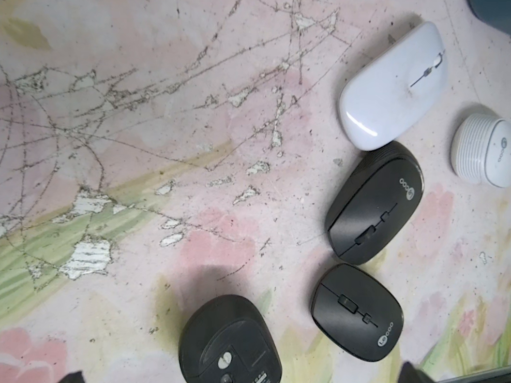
1. If this image were mirrored top-to-bottom, would the ribbed white mouse at 485,148 then be to the left or right of the glossy white mouse at 391,84?
Options: right | left
right
2. Camera's view: is rightward or leftward the way to push the ribbed white mouse at 485,148 so it ends up touching the glossy white mouse at 391,84?
Options: leftward | rightward
leftward
3. If you convert top-origin pixel y to y-up coordinates using y' = height - y, which has the larger y', the ribbed white mouse at 485,148 or the upturned black mouse at 229,361?
Options: the ribbed white mouse | the upturned black mouse
the ribbed white mouse
4. Which of the ribbed white mouse at 485,148 or the upturned black mouse at 229,361 sits with a smaller gap to the image's upper border?
Options: the ribbed white mouse | the upturned black mouse
the ribbed white mouse
